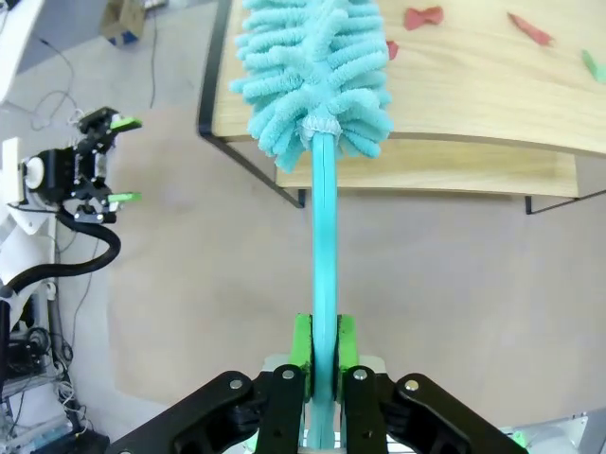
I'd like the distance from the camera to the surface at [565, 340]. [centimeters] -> 47.2
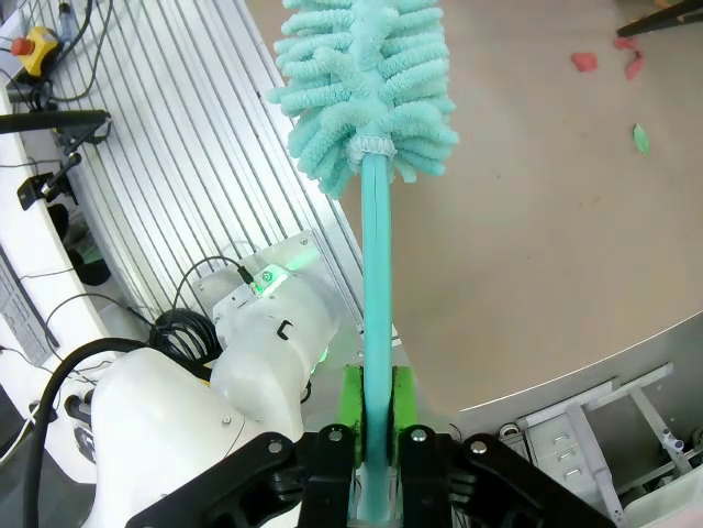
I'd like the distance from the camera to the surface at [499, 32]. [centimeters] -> 35.6
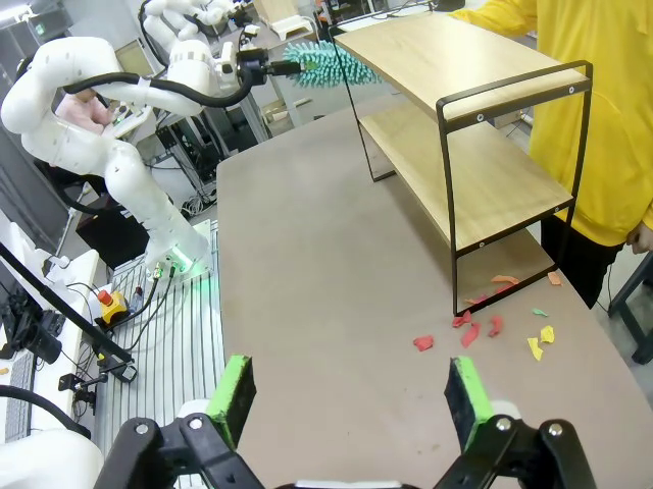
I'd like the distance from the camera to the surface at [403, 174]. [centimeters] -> 55.9
